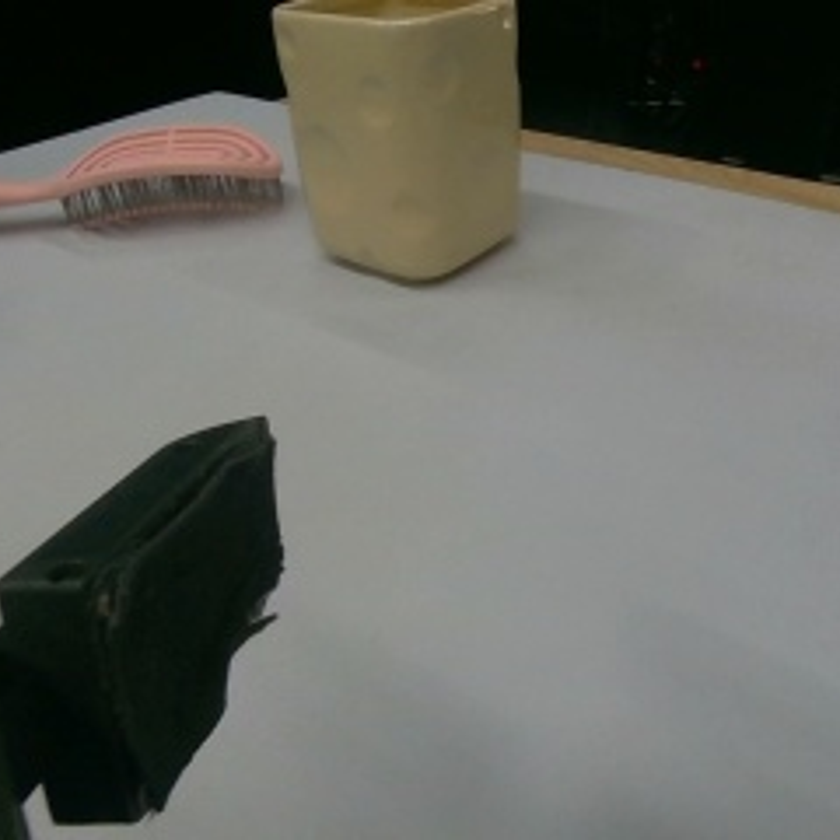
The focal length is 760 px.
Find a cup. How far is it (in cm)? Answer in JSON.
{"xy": [397, 64], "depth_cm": 28.5}
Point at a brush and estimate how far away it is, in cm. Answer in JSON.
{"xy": [180, 166], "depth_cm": 40.2}
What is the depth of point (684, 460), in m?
0.245
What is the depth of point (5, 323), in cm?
33.3
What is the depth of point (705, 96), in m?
1.825
